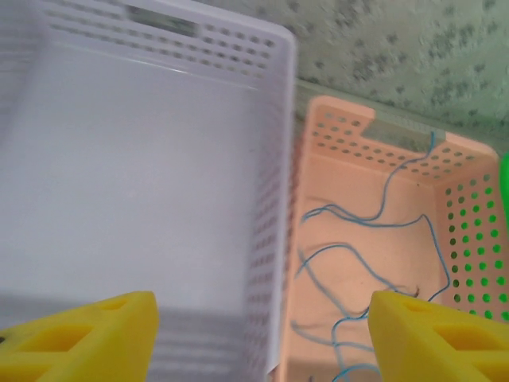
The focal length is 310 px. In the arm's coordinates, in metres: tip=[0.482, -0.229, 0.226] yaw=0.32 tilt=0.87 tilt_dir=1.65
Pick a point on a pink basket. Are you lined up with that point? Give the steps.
Pink basket: pixel (345, 166)
Spot straight below the gripper: (202, 315)
Gap right in the image ~ 0.153 m
Gap up in the image ~ 0.160 m
Image right, in the arm's axes = (cos(yaw), sin(yaw)) = (cos(0.32), sin(0.32)) = (0.949, 0.315)
Image up, in the arm's axes = (-sin(yaw), cos(yaw)) = (-0.315, 0.949)
Move = gap right * image right + gap up * image up = 0.153 * (0.949, 0.315) + 0.160 * (-0.315, 0.949) = (0.095, 0.200) m
New position = tip + move = (0.482, -0.229) + (0.095, 0.200) = (0.577, -0.029) m
Length of the move = sqrt(0.095**2 + 0.200**2) = 0.221 m
Lined up (within 0.02 m)? 0.221 >= 0.02, so no
